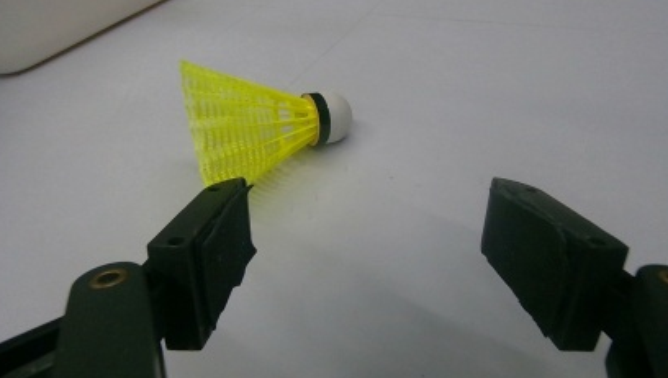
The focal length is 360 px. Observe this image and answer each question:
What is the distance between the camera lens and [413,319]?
4.67 inches

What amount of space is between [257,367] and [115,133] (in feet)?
0.622

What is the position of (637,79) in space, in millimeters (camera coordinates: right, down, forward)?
(162, -59, 187)

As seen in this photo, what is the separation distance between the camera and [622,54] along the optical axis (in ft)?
0.671

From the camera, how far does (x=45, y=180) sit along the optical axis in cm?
20.8

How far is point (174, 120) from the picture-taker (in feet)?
0.760

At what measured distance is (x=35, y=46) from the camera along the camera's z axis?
32.6 cm

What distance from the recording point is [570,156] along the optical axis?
157 mm

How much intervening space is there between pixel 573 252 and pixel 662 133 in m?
0.142

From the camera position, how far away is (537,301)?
78 millimetres

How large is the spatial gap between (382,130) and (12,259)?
0.190 m

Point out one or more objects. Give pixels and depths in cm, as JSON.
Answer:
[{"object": "yellow shuttlecock", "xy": [262, 125], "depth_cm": 15.2}]

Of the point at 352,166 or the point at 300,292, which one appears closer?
the point at 300,292

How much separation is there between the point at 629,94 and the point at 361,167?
14.4 centimetres

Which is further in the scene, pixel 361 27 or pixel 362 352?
pixel 361 27

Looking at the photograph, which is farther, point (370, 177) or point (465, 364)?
point (370, 177)

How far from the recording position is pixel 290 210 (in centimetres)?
16.1

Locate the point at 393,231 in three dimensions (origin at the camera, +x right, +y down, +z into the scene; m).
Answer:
(0.024, 0.017, 0.144)
